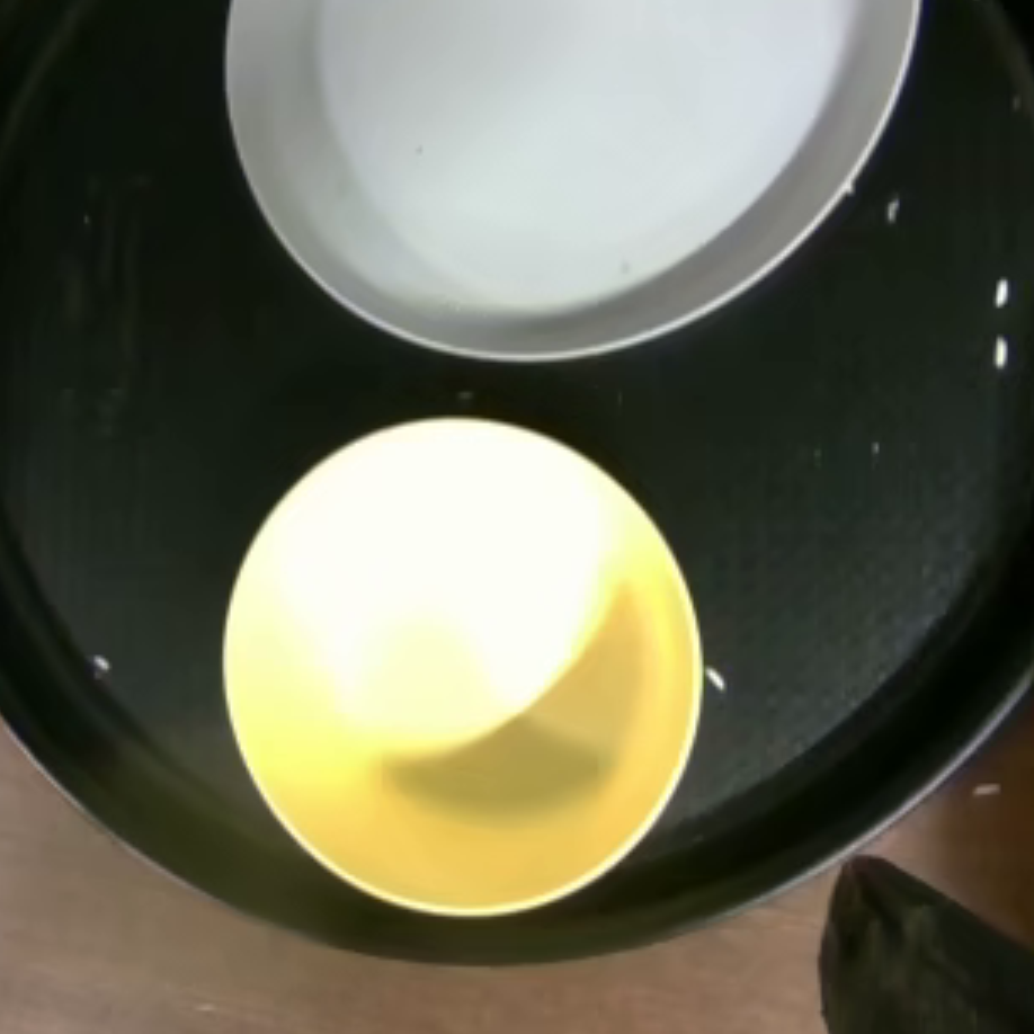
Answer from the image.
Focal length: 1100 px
Is the yellow bowl at (461, 630) more than 8 inches wide? Write 1 for yes and 0 for no.
0
Camera directions only: what left/right, up/down and forward/back move takes the yellow bowl at (461, 630) to the round tray at (880, 478)?
right 4.2 inches, up 1.6 inches and back 1.0 inches
